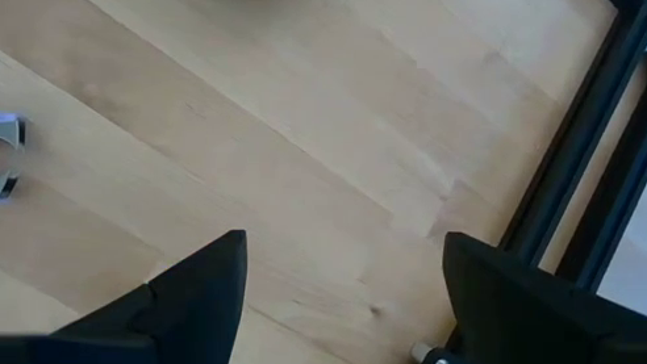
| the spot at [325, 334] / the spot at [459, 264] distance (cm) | 18.4 |
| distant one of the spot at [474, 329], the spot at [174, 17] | spot at [174, 17] |
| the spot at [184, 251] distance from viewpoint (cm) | 23.9 |
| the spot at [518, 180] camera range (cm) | 31.1 |
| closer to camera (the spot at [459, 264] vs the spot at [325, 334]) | spot at [459, 264] |
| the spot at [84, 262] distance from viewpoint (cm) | 22.3 |
